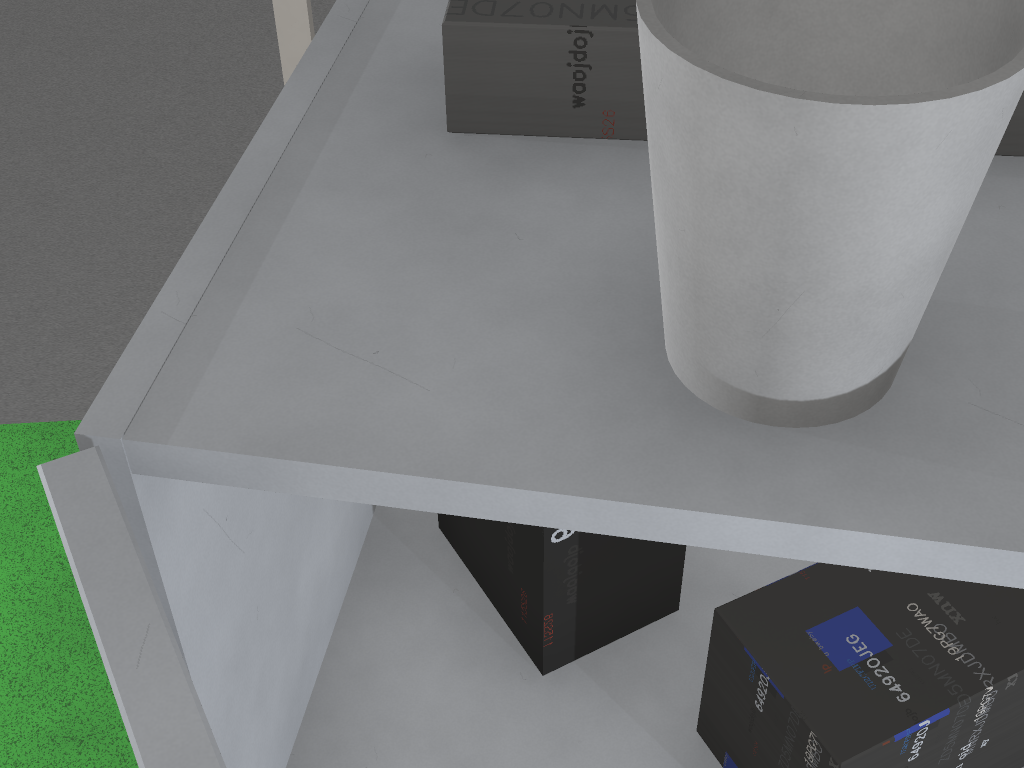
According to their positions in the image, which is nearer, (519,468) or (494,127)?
(519,468)

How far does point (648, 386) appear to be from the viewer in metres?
0.31

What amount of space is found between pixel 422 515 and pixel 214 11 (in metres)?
2.97

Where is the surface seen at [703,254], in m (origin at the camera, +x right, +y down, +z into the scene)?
(0.039, -0.027, 0.272)

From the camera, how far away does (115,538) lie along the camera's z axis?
27.7 cm

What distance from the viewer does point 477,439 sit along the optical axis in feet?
0.97

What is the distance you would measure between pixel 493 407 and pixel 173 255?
91.59 inches

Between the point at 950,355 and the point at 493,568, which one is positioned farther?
the point at 493,568

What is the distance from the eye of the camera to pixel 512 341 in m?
0.32

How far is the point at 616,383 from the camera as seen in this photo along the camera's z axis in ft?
1.02

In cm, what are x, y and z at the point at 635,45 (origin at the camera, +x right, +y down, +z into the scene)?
(3.4, -9.4, 36.7)

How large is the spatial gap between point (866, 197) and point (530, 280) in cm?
11.2

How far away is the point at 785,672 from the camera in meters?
0.40

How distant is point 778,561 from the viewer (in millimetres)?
527

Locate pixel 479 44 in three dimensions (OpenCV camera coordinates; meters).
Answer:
(-0.009, -0.095, 0.371)

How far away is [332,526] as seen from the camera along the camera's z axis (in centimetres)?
48.6

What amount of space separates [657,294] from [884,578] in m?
0.15

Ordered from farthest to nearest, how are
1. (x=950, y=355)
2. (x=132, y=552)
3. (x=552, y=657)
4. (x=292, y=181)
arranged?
(x=552, y=657) > (x=292, y=181) > (x=950, y=355) > (x=132, y=552)

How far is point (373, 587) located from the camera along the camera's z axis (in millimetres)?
520

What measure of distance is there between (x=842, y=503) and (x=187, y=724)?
14.1 cm

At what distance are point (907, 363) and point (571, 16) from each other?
0.447ft

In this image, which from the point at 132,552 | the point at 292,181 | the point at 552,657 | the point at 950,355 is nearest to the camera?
the point at 132,552
